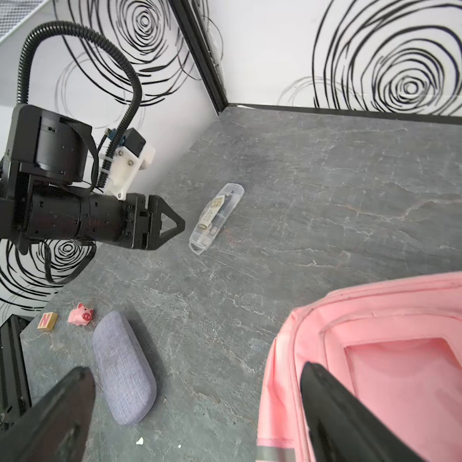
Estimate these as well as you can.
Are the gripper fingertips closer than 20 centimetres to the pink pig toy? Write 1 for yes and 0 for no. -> 0
